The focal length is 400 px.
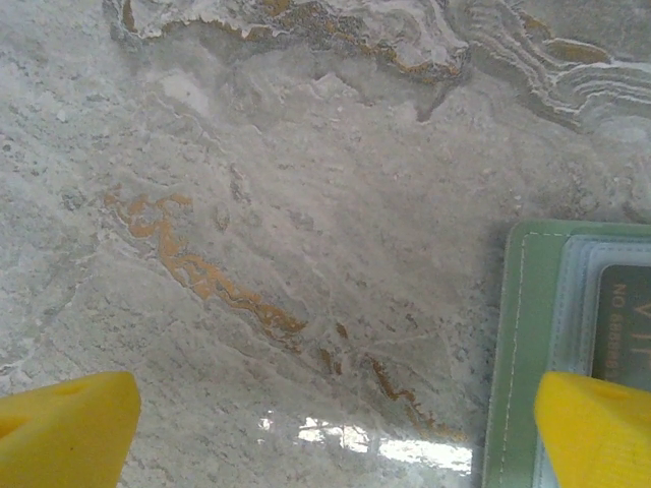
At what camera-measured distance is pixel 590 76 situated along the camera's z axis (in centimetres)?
10.3

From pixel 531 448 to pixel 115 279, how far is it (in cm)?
12.6

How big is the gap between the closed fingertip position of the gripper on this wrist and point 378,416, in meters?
0.027

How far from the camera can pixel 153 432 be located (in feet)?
0.397

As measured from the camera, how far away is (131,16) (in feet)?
0.384

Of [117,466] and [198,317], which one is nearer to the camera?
[117,466]

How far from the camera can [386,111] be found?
0.109 m

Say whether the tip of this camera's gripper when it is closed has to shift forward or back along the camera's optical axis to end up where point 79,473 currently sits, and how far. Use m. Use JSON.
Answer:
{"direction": "back", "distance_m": 0.019}

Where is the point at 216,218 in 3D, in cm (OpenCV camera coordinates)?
(-3.3, -0.8, 11.6)

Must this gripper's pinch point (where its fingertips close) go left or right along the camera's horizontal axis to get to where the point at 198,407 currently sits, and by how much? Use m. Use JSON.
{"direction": "left", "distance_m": 0.041}

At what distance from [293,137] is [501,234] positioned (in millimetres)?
63

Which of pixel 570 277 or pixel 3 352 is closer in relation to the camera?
pixel 570 277

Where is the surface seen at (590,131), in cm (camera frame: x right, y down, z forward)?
(6.8, -3.0, 10.3)

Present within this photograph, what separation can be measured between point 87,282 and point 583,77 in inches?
6.00

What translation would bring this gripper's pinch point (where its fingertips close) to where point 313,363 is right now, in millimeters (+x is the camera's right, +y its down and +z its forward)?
(-6, -1, 21)

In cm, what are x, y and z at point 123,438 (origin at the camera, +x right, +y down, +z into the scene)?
(-4.6, 4.4, 8.9)

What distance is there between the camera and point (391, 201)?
0.362 feet

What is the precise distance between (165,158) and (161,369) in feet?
0.208

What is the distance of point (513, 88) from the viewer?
105 millimetres

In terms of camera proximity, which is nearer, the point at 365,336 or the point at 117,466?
the point at 117,466

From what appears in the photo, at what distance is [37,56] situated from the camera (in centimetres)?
12.1

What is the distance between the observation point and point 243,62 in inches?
4.47

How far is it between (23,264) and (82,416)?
0.074 m

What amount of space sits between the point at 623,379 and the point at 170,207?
12.8 cm

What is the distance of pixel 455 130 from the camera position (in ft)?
0.353
